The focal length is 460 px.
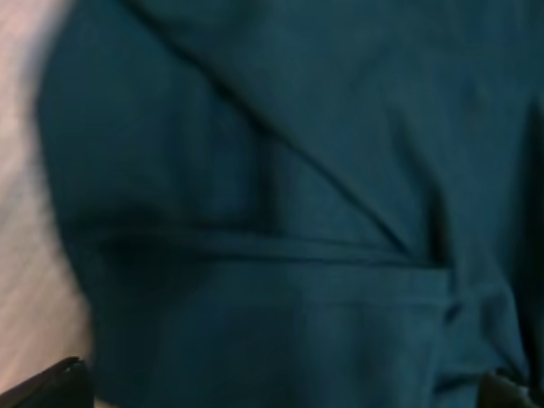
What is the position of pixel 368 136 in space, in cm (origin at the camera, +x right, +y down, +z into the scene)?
(4.6, -3.2, 21.4)

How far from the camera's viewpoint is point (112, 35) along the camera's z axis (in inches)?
8.05

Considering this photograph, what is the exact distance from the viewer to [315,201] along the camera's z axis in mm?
205

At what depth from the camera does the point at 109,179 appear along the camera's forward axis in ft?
0.66

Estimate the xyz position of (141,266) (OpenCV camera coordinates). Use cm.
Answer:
(-5.6, 2.7, 19.8)

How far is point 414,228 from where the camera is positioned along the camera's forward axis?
21.5 cm

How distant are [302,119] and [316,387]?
0.403ft

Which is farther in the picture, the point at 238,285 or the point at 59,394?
the point at 238,285

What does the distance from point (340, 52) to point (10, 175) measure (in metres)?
0.16

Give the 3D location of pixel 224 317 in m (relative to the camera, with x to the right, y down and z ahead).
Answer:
(-0.021, 0.050, 0.199)

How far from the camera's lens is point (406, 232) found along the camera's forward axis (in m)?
0.21

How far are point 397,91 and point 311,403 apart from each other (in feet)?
0.50

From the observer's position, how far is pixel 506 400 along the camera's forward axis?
80 mm

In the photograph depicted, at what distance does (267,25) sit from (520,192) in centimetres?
14.7

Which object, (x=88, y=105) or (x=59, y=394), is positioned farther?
(x=88, y=105)

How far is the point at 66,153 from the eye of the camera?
201mm

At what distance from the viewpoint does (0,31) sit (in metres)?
0.20

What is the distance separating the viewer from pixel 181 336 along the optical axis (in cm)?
19.7

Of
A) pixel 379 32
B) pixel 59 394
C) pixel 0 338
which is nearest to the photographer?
pixel 59 394

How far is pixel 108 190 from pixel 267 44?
0.10m

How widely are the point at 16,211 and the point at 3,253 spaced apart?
0.02m

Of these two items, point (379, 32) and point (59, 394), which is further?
point (379, 32)

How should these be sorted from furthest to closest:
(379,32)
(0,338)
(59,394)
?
(379,32), (0,338), (59,394)
